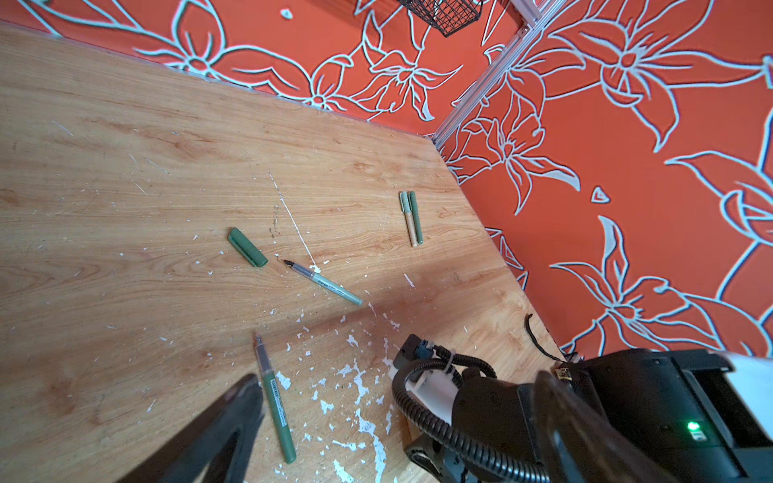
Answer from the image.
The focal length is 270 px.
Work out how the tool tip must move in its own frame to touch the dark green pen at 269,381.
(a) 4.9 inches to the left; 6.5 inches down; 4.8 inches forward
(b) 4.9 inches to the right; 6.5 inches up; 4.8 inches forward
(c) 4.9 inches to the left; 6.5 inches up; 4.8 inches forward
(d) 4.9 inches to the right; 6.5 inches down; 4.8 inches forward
(a) 4.9 inches to the left; 6.5 inches down; 4.8 inches forward
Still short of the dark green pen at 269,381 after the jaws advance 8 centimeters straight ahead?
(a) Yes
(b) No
(a) Yes
